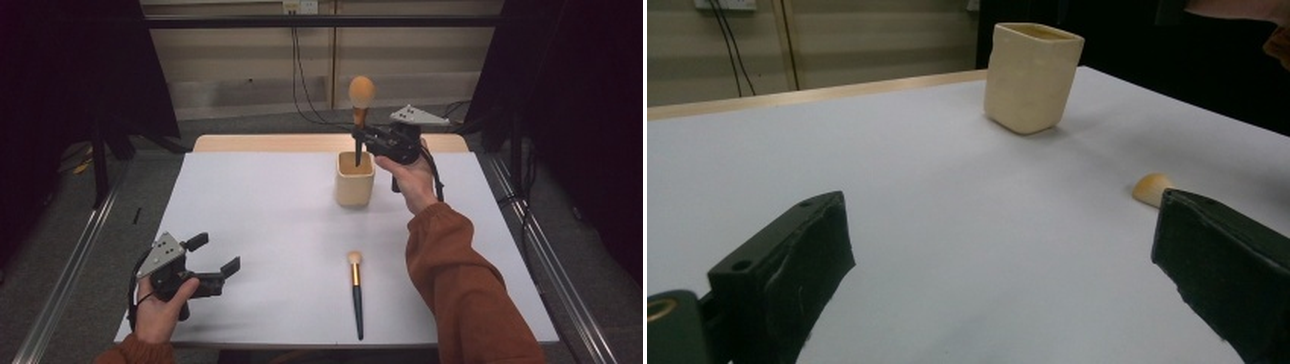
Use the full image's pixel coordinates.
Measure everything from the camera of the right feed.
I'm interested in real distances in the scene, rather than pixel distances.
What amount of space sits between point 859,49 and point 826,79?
20.3cm

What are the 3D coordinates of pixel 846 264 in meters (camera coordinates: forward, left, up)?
(0.088, 0.033, -0.022)

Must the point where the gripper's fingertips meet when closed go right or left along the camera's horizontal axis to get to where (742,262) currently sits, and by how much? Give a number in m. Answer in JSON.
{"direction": "left", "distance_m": 0.050}

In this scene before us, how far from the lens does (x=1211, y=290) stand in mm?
74

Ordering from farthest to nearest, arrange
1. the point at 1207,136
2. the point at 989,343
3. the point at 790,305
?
the point at 1207,136, the point at 989,343, the point at 790,305

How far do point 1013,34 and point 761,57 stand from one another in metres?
1.278

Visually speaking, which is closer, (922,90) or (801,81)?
(922,90)

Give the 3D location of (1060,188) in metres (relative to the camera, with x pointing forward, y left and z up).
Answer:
(0.309, -0.086, -0.006)

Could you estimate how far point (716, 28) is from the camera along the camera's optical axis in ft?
3.657

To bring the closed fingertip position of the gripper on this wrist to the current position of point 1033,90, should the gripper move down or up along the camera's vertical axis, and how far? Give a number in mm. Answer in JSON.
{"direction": "up", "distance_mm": 106}

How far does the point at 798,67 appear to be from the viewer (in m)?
1.361

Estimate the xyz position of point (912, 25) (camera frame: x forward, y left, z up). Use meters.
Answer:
(1.569, 0.267, 0.754)

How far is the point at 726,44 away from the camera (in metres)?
1.155

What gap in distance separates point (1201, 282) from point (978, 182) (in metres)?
0.230

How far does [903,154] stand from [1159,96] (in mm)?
507

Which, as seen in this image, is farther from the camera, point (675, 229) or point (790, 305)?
point (675, 229)

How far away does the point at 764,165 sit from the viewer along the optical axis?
0.933 ft

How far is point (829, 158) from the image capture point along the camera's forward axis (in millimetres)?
304

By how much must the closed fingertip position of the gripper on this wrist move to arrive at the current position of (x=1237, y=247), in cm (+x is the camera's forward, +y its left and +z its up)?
(-4.6, -4.6, -0.6)

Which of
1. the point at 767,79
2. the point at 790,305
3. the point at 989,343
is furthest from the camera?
the point at 767,79

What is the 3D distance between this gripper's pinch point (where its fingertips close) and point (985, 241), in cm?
13.2

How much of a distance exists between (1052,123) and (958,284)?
264 mm

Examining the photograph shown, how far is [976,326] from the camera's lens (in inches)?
7.27

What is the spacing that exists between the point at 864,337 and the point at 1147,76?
3.551 ft

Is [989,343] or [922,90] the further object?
[922,90]

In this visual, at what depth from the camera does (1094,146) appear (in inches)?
15.46

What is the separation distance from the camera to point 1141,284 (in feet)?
0.738
